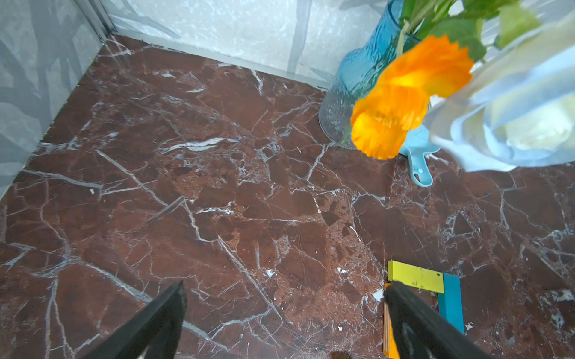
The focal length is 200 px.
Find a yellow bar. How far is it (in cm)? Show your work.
Pixel: (416, 277)
Endpoints: (388, 269), (443, 283)
Size in pixels = sqrt((443 - 388)**2 + (283 - 269)**2) = 57 px
Physical size ~ 9.3 cm
Distance = focal length * physical size / size in pixels = 200 * 9.3 / 57 = 32.6 cm
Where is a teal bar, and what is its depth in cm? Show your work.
Pixel: (450, 299)
Endpoints: (438, 304), (461, 302)
Size in pixels = sqrt((461 - 438)**2 + (304 - 302)**2) = 23 px
Physical size ~ 3.6 cm
Distance = focal length * physical size / size in pixels = 200 * 3.6 / 23 = 31.3 cm
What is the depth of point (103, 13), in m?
0.387
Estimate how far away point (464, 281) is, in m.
0.346
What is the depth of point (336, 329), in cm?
28.6
